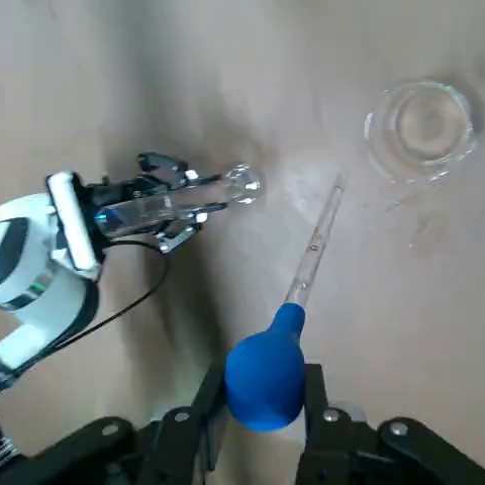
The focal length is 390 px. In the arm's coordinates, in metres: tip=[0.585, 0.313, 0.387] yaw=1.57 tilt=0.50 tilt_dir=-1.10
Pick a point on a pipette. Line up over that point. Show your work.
Pipette: pixel (269, 375)
Going straight down, the gripper lands at: (267, 381)
Gap right in the image ≈ 0.010 m
Gap up in the image ≈ 0.017 m
Image right, in the arm's axes = (cos(yaw), sin(yaw)) = (cos(1.57), sin(1.57)) = (0.001, 1.000)
Image up, in the arm's axes = (-sin(yaw), cos(yaw)) = (-1.000, 0.001)
Move = gap right × image right + gap up × image up = 0.010 × (0.001, 1.000) + 0.017 × (-1.000, 0.001) = (-0.017, 0.010) m
Target = tip + move = (0.585, 0.313) + (-0.017, 0.010) = (0.568, 0.323) m
Length of the move = √((-0.017)² + 0.010²) = 0.01972 m
Lined up to begin with (within 0.02 m)? 0.01972 < 0.02, so yes
